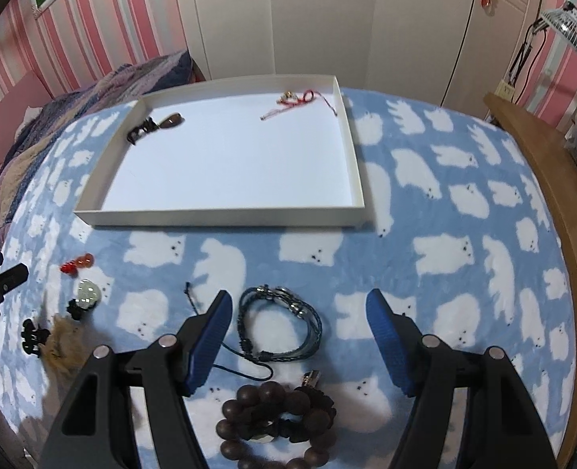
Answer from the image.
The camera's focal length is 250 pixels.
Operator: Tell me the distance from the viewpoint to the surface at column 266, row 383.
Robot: 6.1 inches from the camera.
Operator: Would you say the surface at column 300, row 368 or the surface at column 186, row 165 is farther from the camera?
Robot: The surface at column 186, row 165 is the farther one.
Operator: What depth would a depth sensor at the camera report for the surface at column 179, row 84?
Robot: It's roughly 32.7 inches from the lens.
